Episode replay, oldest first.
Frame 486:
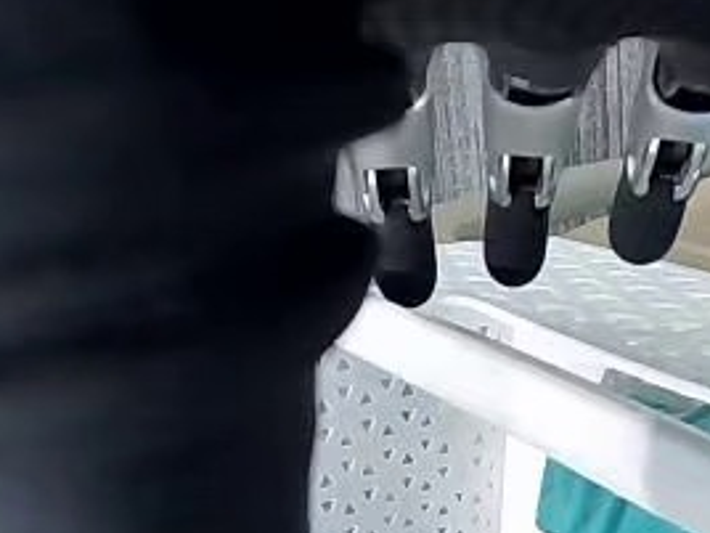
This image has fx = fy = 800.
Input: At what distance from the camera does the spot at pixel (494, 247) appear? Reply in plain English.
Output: The depth at the spot at pixel (494, 247) is 0.182 m.
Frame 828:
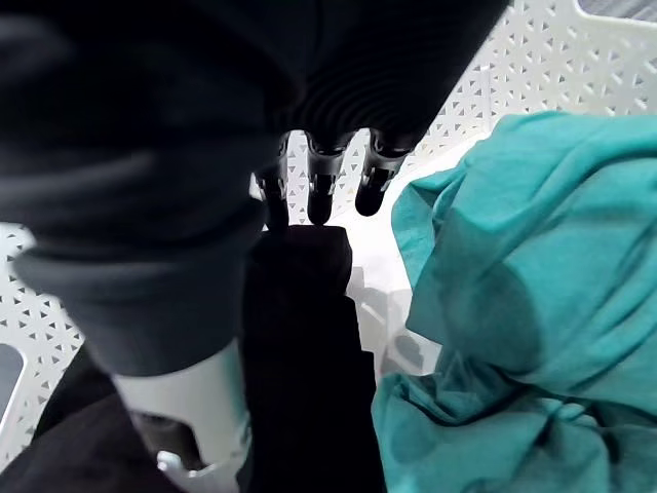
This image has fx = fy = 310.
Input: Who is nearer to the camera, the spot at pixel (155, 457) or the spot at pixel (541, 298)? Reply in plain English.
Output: From the camera's viewpoint, the closer of the spot at pixel (155, 457) and the spot at pixel (541, 298) is the spot at pixel (155, 457).
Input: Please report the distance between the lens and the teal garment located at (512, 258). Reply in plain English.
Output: Relative to the camera, the teal garment located at (512, 258) sits at a depth of 0.127 m.
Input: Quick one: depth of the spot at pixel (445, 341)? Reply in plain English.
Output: The distance from the camera to the spot at pixel (445, 341) is 0.152 m.
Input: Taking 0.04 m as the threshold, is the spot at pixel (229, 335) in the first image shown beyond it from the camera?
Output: yes
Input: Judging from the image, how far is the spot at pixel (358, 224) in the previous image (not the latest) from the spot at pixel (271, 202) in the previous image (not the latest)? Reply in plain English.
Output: The spot at pixel (271, 202) in the previous image (not the latest) lies at a distance from the spot at pixel (358, 224) in the previous image (not the latest) of about 0.011 m.
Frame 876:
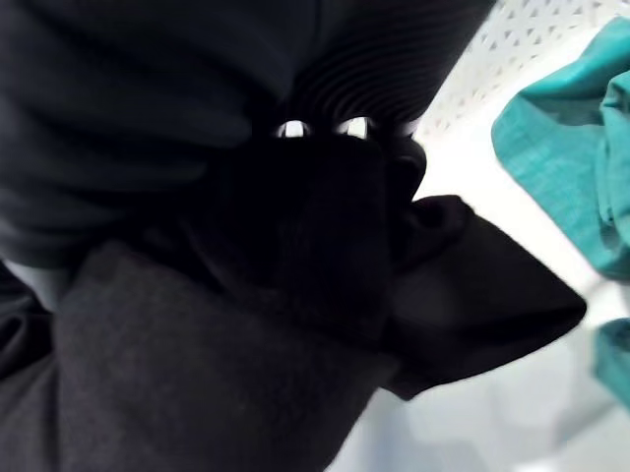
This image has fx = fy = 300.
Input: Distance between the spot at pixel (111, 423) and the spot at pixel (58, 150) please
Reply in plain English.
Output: The spot at pixel (111, 423) and the spot at pixel (58, 150) sit about 0.048 m from each other.
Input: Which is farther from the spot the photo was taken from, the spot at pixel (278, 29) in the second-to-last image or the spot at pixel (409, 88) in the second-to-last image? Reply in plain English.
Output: Between the spot at pixel (409, 88) in the second-to-last image and the spot at pixel (278, 29) in the second-to-last image, the one that lies farther from the camera is the spot at pixel (409, 88) in the second-to-last image.
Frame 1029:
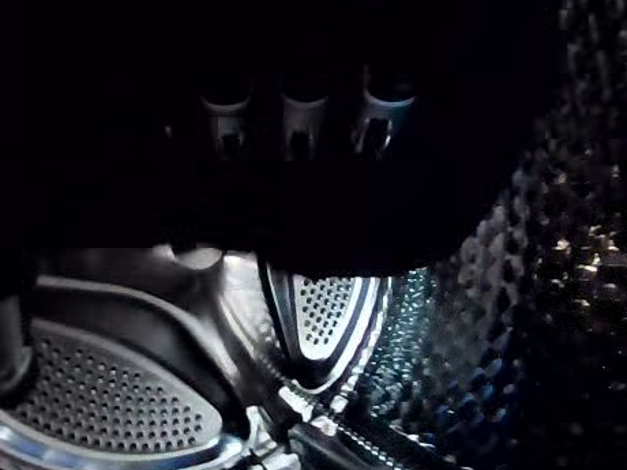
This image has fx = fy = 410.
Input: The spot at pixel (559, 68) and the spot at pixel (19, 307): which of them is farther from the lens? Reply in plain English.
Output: Measured from the camera, the farther of the spot at pixel (559, 68) and the spot at pixel (19, 307) is the spot at pixel (559, 68).
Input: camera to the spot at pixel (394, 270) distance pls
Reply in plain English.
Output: From the lens, the spot at pixel (394, 270) is about 0.099 m away.
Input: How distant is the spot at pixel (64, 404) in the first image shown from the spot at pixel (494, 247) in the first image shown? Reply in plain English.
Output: The vector from the spot at pixel (494, 247) in the first image shown to the spot at pixel (64, 404) in the first image shown has a length of 0.138 m.
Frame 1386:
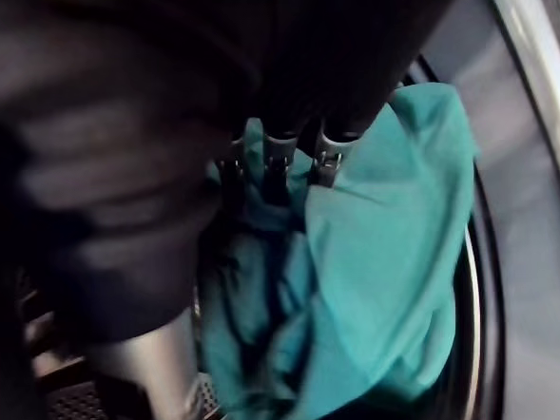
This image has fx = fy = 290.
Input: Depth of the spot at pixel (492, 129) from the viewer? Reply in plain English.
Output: The distance between the lens and the spot at pixel (492, 129) is 0.211 m.
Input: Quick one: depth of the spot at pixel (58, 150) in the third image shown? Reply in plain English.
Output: The estimated depth of the spot at pixel (58, 150) in the third image shown from the camera is 0.039 m.
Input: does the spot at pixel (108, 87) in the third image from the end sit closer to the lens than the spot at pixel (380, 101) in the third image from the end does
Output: yes
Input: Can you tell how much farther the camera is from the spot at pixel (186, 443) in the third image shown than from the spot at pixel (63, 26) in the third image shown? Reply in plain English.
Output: The additional distance from the camera to the spot at pixel (186, 443) in the third image shown, beyond the spot at pixel (63, 26) in the third image shown, is 0.026 m.
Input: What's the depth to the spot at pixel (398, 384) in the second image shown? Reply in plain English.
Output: From the lens, the spot at pixel (398, 384) in the second image shown is about 0.144 m away.
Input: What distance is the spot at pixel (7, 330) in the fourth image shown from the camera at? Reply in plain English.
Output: Looking through the camera, the spot at pixel (7, 330) in the fourth image shown is about 0.072 m away.
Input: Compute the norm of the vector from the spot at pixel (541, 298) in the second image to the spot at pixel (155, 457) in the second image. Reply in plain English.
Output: distance from the spot at pixel (541, 298) in the second image to the spot at pixel (155, 457) in the second image is roughly 0.135 m
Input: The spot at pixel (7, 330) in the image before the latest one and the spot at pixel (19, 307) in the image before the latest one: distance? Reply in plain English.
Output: The spot at pixel (7, 330) in the image before the latest one and the spot at pixel (19, 307) in the image before the latest one are 0.005 m apart.
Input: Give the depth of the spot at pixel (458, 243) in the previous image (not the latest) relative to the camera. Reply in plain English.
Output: The depth at the spot at pixel (458, 243) in the previous image (not the latest) is 0.102 m.
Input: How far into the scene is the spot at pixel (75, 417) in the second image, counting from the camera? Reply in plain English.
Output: The range from the camera to the spot at pixel (75, 417) in the second image is 0.108 m.
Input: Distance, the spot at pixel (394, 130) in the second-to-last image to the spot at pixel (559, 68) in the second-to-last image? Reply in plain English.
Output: distance from the spot at pixel (394, 130) in the second-to-last image to the spot at pixel (559, 68) in the second-to-last image is roughly 0.158 m
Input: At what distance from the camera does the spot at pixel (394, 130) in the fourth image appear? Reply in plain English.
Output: The camera's distance to the spot at pixel (394, 130) in the fourth image comes out to 0.081 m.
